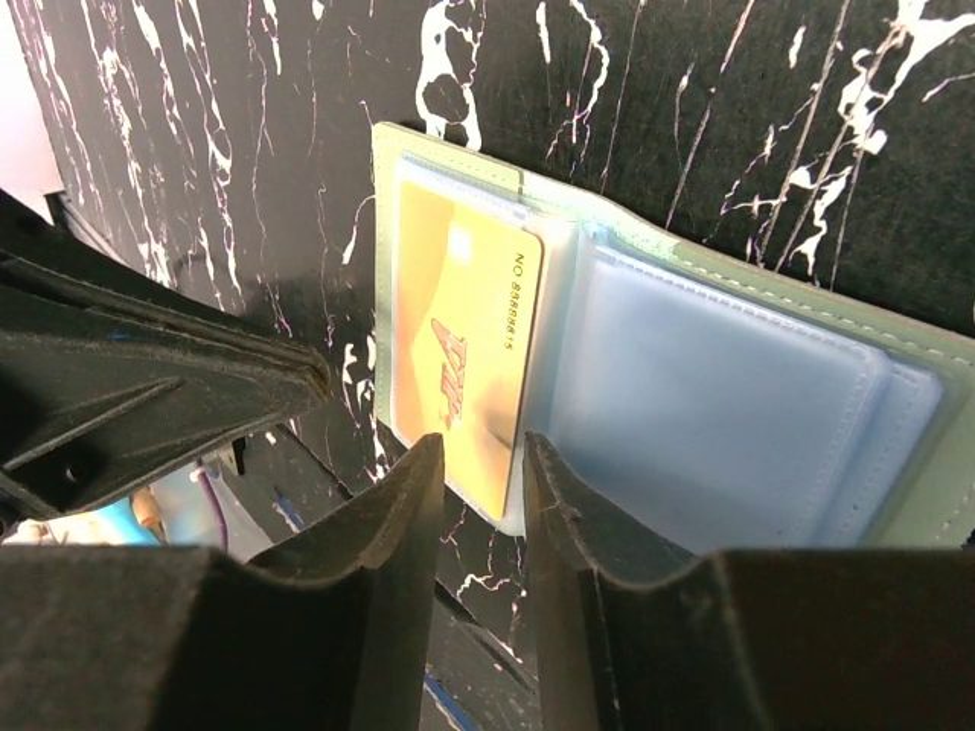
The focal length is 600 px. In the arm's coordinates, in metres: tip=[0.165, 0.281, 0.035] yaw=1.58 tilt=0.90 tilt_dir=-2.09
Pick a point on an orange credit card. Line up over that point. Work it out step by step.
Orange credit card: at (465, 280)
Going straight down, the gripper lands at: (510, 436)
Error right in the picture ~ -0.018 m
Error up in the picture ~ 0.037 m
Picture right, in the arm's axes = (cos(yaw), sin(yaw)) = (cos(1.58), sin(1.58)) = (-0.009, 1.000)
Picture up, in the arm's axes = (-sin(yaw), cos(yaw)) = (-1.000, -0.009)
Move = error right * picture right + error up * picture up = -0.018 * (-0.009, 1.000) + 0.037 * (-1.000, -0.009) = (-0.037, -0.018) m
Goal = tip + move = (0.165, 0.281) + (-0.037, -0.018) = (0.128, 0.263) m
Length of the move = sqrt((-0.037)**2 + (-0.018)**2) = 0.041 m
Lined up to begin with (within 0.02 m)? 0.041 >= 0.02, so no
